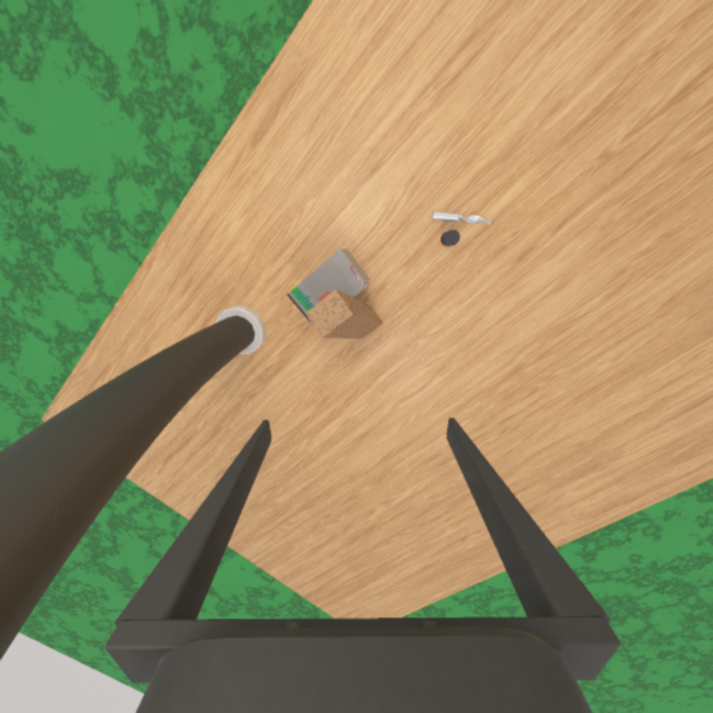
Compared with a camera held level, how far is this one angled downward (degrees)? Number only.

68

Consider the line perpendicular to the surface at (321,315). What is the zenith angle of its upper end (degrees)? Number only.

22

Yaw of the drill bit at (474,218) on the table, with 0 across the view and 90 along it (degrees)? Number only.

6

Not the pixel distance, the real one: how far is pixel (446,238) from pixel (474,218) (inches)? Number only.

2

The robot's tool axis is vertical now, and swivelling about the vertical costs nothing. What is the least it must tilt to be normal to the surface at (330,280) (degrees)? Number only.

0

